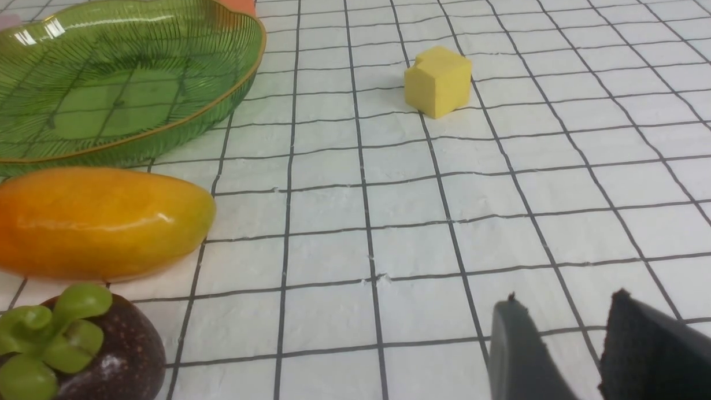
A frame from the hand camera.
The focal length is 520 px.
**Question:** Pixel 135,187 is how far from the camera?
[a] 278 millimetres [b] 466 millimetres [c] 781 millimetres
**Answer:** [a] 278 millimetres

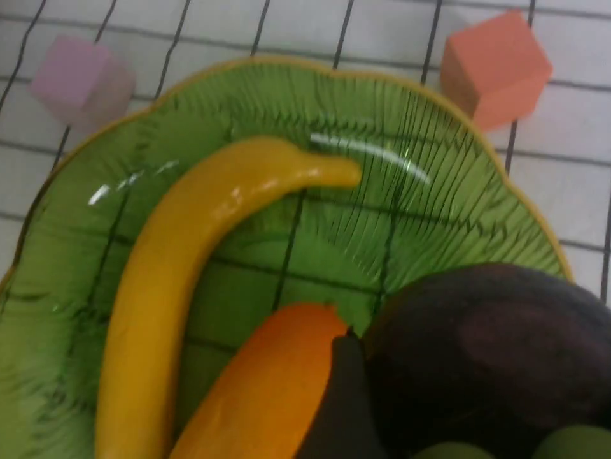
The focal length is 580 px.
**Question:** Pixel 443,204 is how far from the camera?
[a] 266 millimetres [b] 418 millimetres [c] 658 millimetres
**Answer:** [a] 266 millimetres

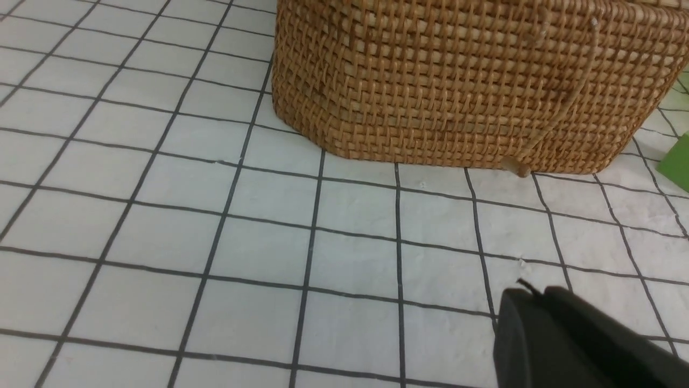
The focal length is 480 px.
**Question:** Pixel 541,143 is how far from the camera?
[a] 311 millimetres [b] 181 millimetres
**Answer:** [a] 311 millimetres

